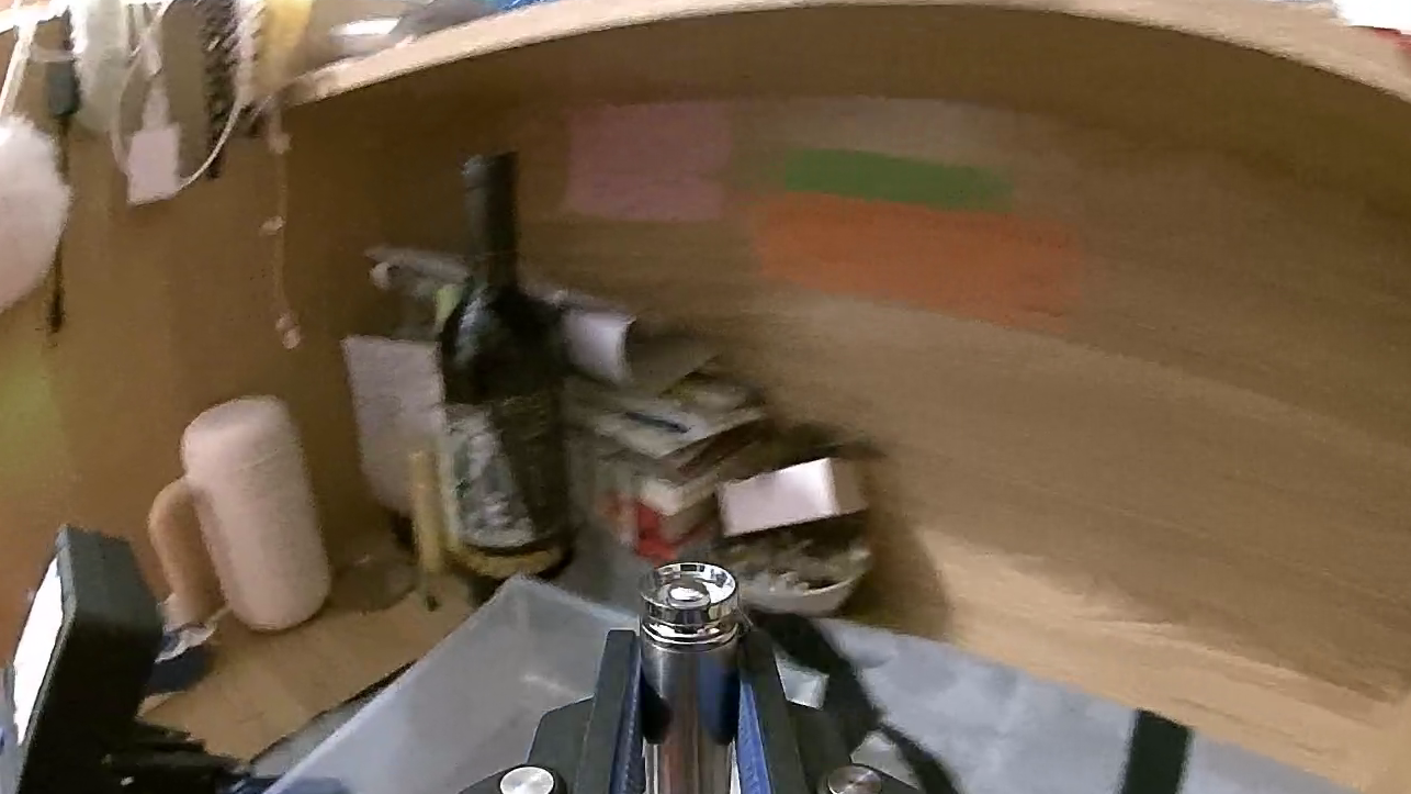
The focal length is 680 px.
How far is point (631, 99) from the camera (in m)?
0.39
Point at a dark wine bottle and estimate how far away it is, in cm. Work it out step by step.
Location: (506, 482)
Opposite edges: (442, 369), (561, 362)
Size in pixels = √((561 − 442)² + (369 − 362)²) = 119 px
Actual size ≈ 6.1 cm
Distance = focal length × actual size ÷ size in pixels = 680 × 6.1 ÷ 119 = 34.9 cm
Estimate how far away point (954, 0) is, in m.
0.12
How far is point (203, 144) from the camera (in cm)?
27.4
